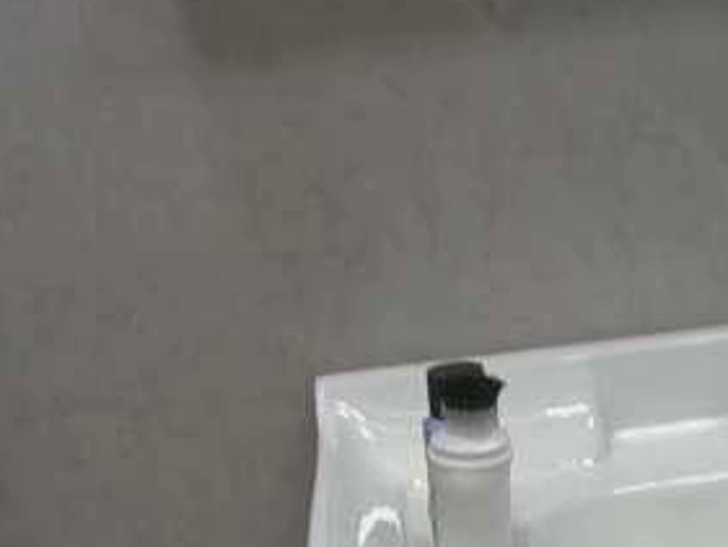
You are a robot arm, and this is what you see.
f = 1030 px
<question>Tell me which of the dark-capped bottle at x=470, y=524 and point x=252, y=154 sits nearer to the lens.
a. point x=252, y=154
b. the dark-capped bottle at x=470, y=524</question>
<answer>b</answer>
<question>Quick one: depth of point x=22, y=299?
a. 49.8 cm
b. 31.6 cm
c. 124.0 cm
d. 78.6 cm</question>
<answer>d</answer>
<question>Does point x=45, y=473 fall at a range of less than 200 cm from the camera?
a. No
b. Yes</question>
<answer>b</answer>
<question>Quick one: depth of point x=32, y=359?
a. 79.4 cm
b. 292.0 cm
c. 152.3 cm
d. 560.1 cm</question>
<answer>a</answer>
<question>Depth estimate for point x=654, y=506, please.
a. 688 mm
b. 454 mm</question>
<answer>a</answer>
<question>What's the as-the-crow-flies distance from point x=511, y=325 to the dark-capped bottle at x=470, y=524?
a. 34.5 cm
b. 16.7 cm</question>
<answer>a</answer>
